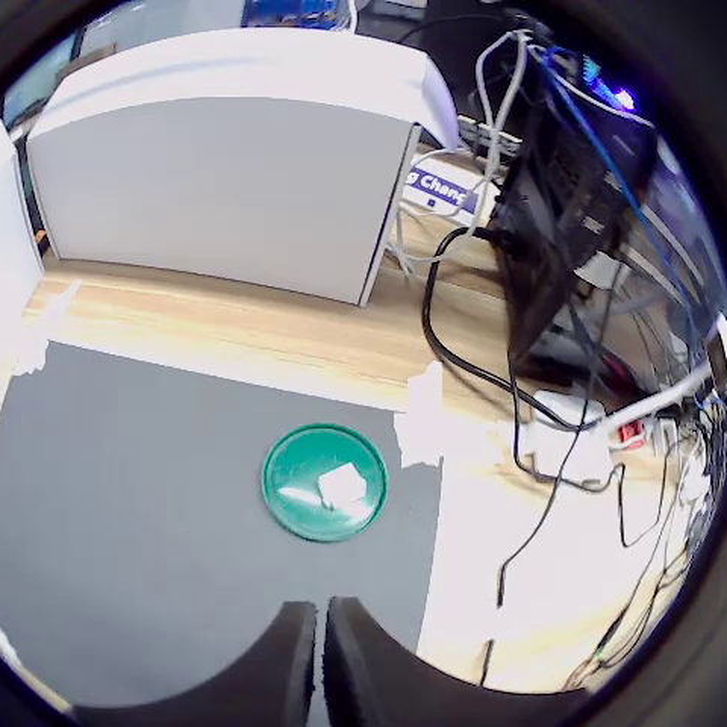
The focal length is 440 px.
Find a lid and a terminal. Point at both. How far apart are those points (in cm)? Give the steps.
Lid: pixel (296, 467), depth ≈ 29.3 cm
Terminal: pixel (343, 485), depth ≈ 28.9 cm
Offset across the image ≈ 3.4 cm
Depth offset = 29.3 - 28.9 = 0.4 cm
Distance = √(offset across the image² + depth offset²) = √(3.4² + 0.4²) = 3.4 cm
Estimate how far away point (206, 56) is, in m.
0.189
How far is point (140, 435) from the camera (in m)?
0.293
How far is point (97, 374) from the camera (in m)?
0.313
